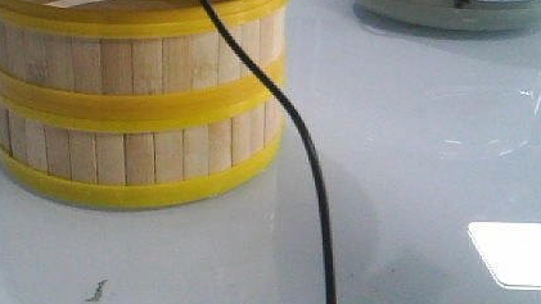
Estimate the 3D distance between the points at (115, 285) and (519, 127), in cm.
35.4
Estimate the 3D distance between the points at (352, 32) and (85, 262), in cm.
46.9
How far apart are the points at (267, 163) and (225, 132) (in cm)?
6.6
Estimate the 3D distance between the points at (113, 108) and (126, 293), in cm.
10.6
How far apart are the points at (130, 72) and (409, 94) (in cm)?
30.6
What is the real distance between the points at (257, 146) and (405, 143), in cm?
13.4
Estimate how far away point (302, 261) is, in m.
0.36
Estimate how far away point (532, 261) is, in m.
0.36
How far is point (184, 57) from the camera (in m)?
0.37
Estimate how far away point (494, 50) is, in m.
0.67
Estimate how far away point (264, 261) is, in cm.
36.0
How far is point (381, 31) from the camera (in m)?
0.73
